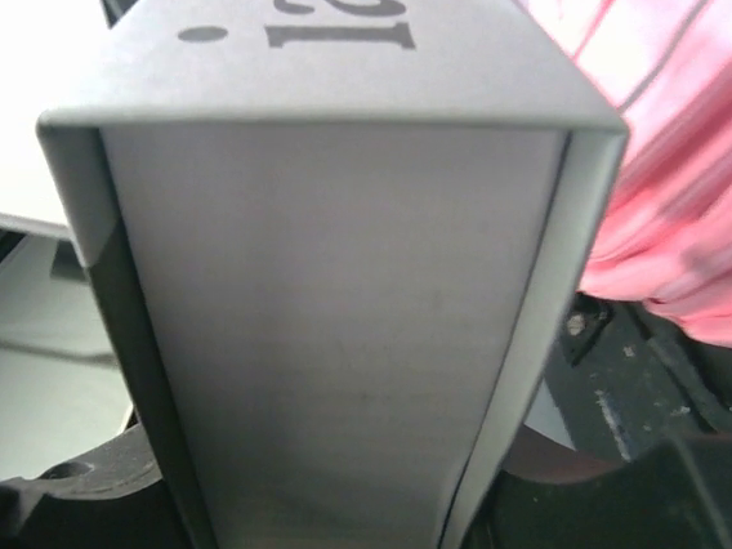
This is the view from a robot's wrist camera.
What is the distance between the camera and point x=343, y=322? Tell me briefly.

Point x=343, y=322 is at a depth of 6.2 cm.

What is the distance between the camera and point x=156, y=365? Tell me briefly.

Point x=156, y=365 is at a depth of 6.4 cm.

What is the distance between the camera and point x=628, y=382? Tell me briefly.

Point x=628, y=382 is at a depth of 44.8 cm.

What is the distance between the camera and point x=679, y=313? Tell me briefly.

Point x=679, y=313 is at a depth of 31.7 cm.

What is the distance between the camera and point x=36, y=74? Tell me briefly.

Point x=36, y=74 is at a depth of 72.7 cm.

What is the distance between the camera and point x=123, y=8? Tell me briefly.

Point x=123, y=8 is at a depth of 23.7 cm.

